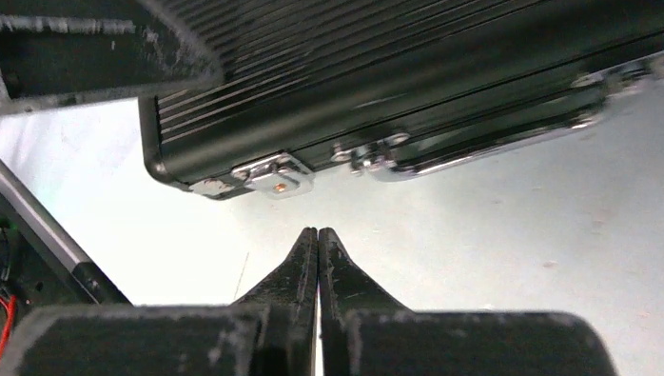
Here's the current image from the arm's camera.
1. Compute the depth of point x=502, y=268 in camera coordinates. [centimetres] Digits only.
19.4
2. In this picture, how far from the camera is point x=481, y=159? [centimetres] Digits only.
20.5
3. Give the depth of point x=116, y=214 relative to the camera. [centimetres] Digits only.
26.5
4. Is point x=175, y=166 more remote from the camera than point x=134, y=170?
no
